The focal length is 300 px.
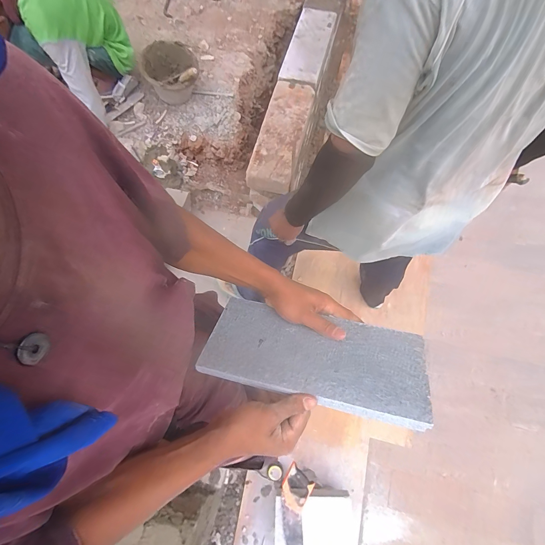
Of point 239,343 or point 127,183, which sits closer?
point 127,183

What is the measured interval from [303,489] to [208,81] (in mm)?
1964

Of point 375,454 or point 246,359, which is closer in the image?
point 246,359

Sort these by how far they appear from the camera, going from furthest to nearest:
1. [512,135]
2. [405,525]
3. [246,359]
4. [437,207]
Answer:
[405,525] > [437,207] > [512,135] > [246,359]

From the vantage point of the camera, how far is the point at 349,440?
1344 millimetres

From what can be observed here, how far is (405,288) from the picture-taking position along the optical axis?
1.504 meters

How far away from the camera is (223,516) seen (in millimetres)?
1285

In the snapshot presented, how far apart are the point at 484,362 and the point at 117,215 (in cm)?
167.1

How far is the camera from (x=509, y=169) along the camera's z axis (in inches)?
23.56

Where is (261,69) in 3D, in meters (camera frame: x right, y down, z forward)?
(-0.065, -1.192, 1.761)

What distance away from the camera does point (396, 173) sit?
1.839ft

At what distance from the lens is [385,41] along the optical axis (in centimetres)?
39.5

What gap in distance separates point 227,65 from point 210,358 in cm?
179.7

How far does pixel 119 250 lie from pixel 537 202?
2.065 metres

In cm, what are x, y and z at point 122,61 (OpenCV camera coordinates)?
(-70.4, -99.1, 140.6)

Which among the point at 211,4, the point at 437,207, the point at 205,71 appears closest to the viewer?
the point at 437,207

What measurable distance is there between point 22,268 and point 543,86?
683 millimetres

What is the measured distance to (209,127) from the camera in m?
1.467

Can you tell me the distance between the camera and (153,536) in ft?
2.729

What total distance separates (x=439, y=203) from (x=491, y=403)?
1241 millimetres

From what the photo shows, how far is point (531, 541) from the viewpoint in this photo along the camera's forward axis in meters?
1.219

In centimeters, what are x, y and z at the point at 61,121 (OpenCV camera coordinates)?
(-16.9, -12.1, 23.9)

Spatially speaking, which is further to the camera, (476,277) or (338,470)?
(476,277)
